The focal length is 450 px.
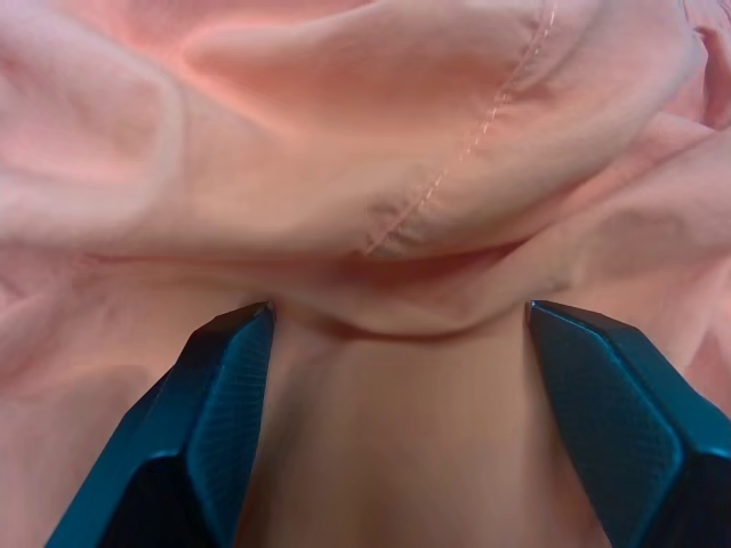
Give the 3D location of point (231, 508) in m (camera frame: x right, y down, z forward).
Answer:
(-0.021, 0.037, 0.070)

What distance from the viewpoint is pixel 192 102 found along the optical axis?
0.078 metres

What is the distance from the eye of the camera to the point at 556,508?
0.281ft

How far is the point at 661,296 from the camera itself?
9.8 cm

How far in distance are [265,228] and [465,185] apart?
0.035 metres

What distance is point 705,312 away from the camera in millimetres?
95

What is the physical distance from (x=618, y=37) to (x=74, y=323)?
0.118 m

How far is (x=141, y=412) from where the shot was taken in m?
0.063

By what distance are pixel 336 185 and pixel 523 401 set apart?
59 mm

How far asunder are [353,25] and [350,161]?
0.023m

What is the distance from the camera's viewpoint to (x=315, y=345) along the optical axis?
3.84 inches

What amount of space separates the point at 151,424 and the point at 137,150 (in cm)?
4.7

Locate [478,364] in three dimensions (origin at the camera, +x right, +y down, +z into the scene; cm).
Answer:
(2.4, 1.9, 9.7)

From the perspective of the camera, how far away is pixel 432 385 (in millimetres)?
95

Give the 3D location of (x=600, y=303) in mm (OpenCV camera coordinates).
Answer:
(52, 6, 99)

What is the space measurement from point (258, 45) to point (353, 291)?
51 millimetres

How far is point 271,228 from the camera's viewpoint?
0.247 ft

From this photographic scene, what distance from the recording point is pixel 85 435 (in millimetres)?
82
